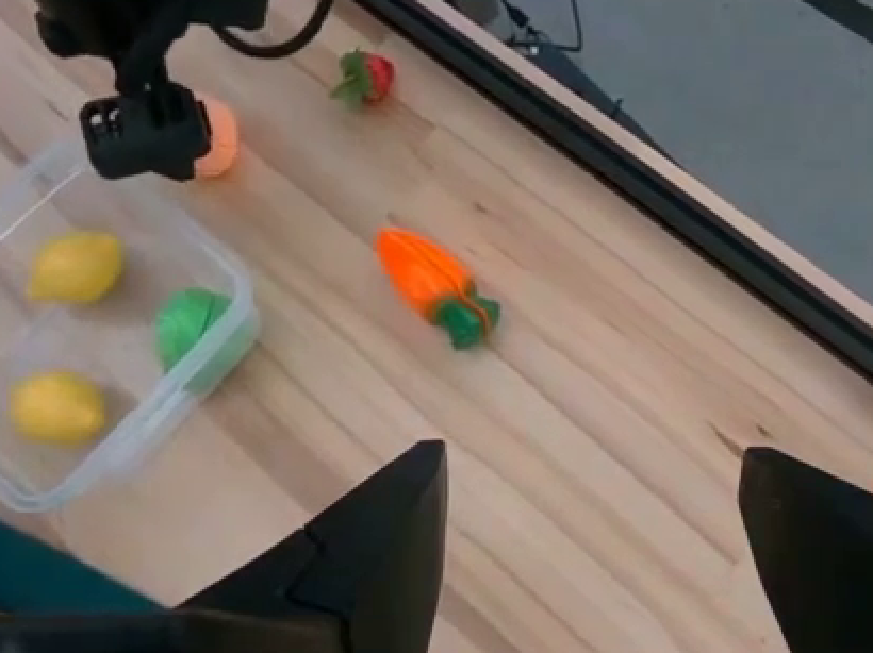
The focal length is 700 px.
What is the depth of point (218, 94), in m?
0.492
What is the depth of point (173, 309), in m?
0.393
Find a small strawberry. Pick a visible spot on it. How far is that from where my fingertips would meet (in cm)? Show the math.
Where the fingertips would meet: pixel (588, 476), depth ≈ 10.9 cm
Small strawberry: pixel (367, 71), depth ≈ 45.6 cm
Forward = object depth - fingertip depth = 45.6 - 10.9 = 34.7 cm
Right of the fingertips ≈ -11.1 cm
Down from the fingertips ≈ -20.7 cm
Total distance = sqrt(forward^2 + right^2 + down^2) = sqrt(34.7^2 + (-11.1)^2 + (-20.7)^2) = 41.9 cm
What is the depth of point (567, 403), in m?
0.413
